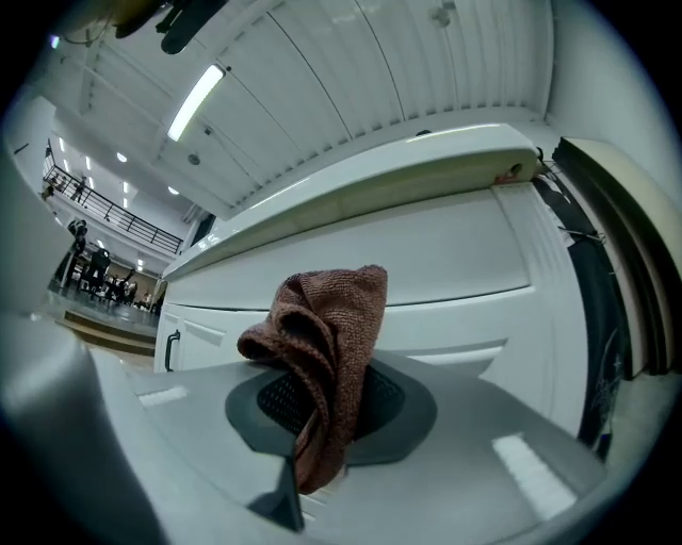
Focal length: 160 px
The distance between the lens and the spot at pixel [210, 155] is 1.81 m.
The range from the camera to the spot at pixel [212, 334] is 0.21 m.
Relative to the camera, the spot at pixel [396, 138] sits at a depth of 1.58 m.
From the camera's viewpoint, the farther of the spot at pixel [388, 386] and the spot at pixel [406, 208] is the spot at pixel [406, 208].
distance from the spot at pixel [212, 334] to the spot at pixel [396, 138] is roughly 2.32 m
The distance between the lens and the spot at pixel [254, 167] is 2.20 m.
